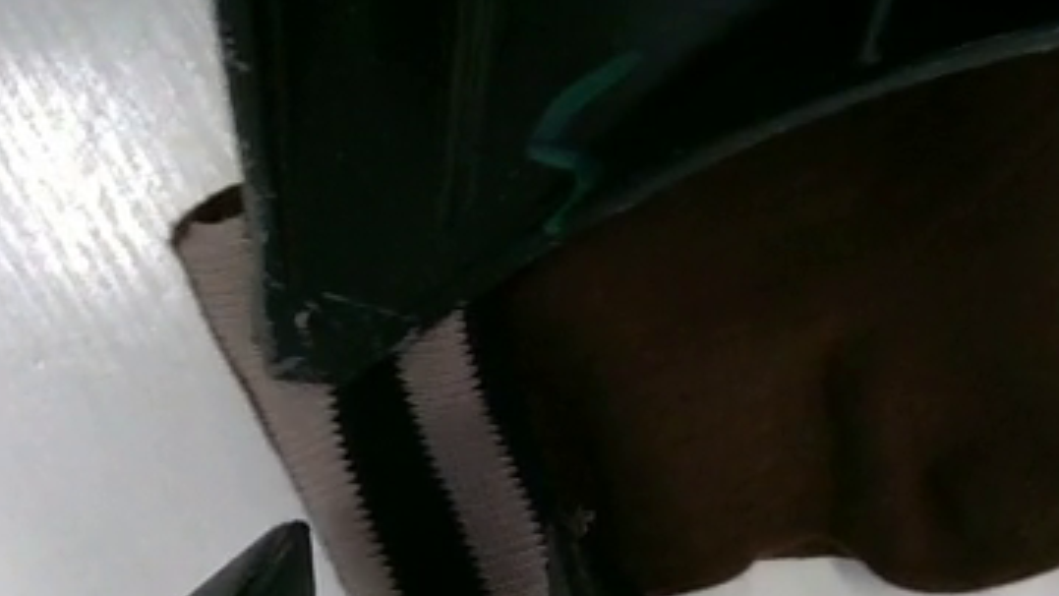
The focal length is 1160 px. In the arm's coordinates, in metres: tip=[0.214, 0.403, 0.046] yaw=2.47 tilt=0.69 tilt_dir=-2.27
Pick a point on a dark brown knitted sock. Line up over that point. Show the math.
Dark brown knitted sock: at (886, 340)
Spot straight below the gripper: (429, 497)
Error right in the picture ≈ 0.071 m
Error up in the picture ≈ 0.023 m
Picture right, in the arm's axes = (cos(yaw), sin(yaw)) = (cos(2.47), sin(2.47)) = (-0.783, 0.622)
Picture up, in the arm's axes = (-sin(yaw), cos(yaw)) = (-0.622, -0.783)
Move = error right × picture right + error up × picture up = 0.071 × (-0.783, 0.622) + 0.023 × (-0.622, -0.783) = (-0.070, 0.026) m
New position = tip + move = (0.214, 0.403) + (-0.070, 0.026) = (0.144, 0.429) m
Length of the move = √((-0.070)² + 0.026²) = 0.075 m
Already lined up (within 0.02 m)? 0.075 ≥ 0.02, so no
